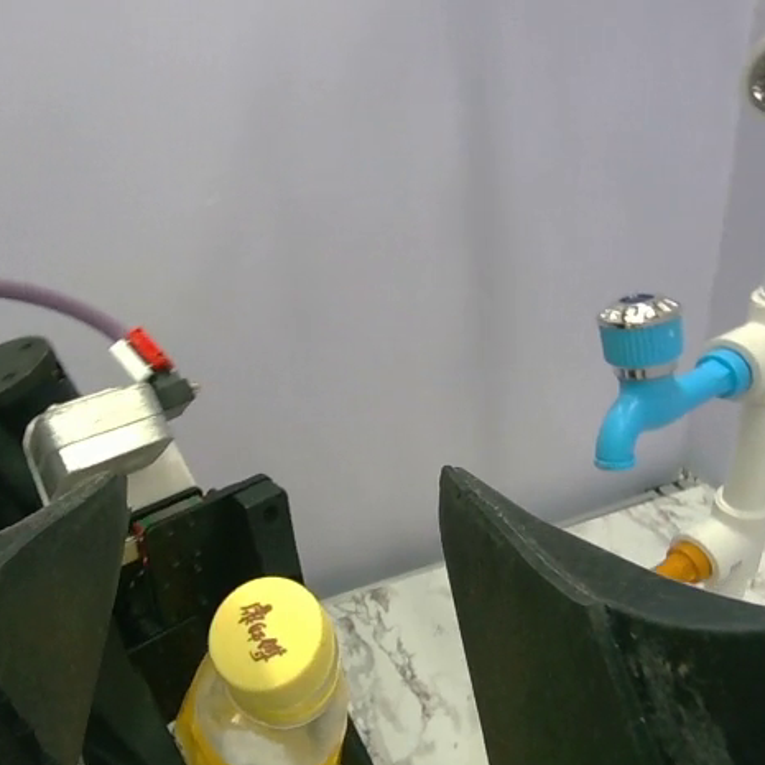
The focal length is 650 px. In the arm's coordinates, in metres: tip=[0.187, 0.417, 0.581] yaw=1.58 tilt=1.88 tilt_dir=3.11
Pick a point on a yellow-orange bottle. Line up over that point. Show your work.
Yellow-orange bottle: at (262, 719)
Spot straight below the gripper: (305, 599)
Error right in the picture ≈ -0.015 m
Error up in the picture ≈ -0.018 m
Picture right, in the arm's axes = (cos(yaw), sin(yaw)) = (cos(1.58), sin(1.58)) = (-0.009, 1.000)
Picture up, in the arm's axes = (-sin(yaw), cos(yaw)) = (-1.000, -0.009)
Move = error right · picture right + error up · picture up = -0.015 · (-0.009, 1.000) + (-0.018) · (-1.000, -0.009) = (0.018, -0.015) m
Target = tip + move = (0.187, 0.417) + (0.018, -0.015) = (0.205, 0.402) m
Distance to move = √(0.018² + (-0.015)²) = 0.023 m
Lined up already (within 0.02 m)? 0.023 ≥ 0.02, so no
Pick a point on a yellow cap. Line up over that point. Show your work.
Yellow cap: at (273, 642)
Spot straight below the gripper: (305, 599)
Error right in the picture ≈ -0.009 m
Error up in the picture ≈ -0.011 m
Picture right, in the arm's axes = (cos(yaw), sin(yaw)) = (cos(1.58), sin(1.58)) = (-0.009, 1.000)
Picture up, in the arm's axes = (-sin(yaw), cos(yaw)) = (-1.000, -0.009)
Move = error right · picture right + error up · picture up = -0.009 · (-0.009, 1.000) + (-0.011) · (-1.000, -0.009) = (0.011, -0.009) m
Target = tip + move = (0.187, 0.417) + (0.011, -0.009) = (0.198, 0.408) m
Distance to move = √(0.011² + (-0.009)²) = 0.014 m
Lined up already (within 0.02 m)? 0.014 < 0.02, so yes
